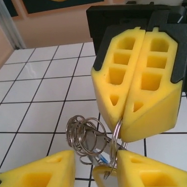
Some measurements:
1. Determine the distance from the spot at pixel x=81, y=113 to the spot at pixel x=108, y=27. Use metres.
0.361
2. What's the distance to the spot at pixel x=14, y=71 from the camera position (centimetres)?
67.6
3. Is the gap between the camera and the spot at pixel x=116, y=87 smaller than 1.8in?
no
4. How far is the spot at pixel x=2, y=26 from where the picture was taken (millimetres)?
779
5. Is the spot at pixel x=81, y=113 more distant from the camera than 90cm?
no
